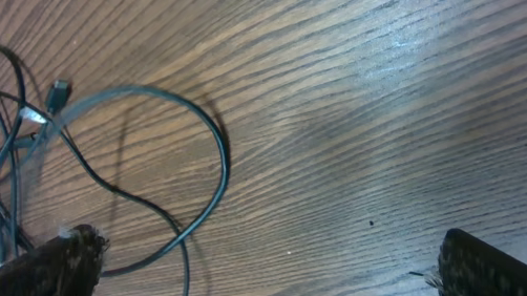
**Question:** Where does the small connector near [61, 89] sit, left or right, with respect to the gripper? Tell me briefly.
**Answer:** Left, judging by the image.

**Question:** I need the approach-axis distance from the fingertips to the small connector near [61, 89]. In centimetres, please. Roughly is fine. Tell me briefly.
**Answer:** About 18 centimeters along the axis.

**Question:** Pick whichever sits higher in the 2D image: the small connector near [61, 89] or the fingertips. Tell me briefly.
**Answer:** The small connector near [61, 89] is higher in the 2D image.

